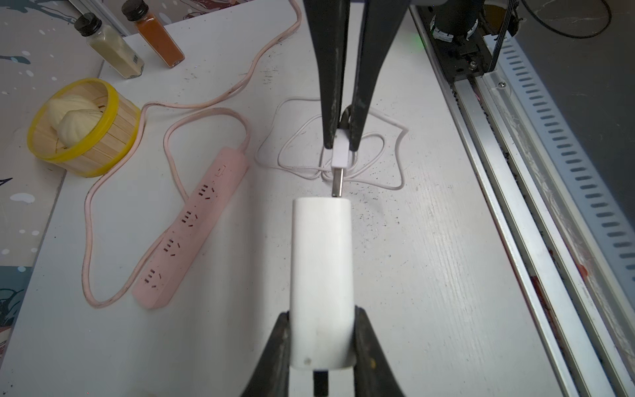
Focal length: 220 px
grip width for the pink power strip:
5 centimeters
range to the pink power strip:
30 centimeters
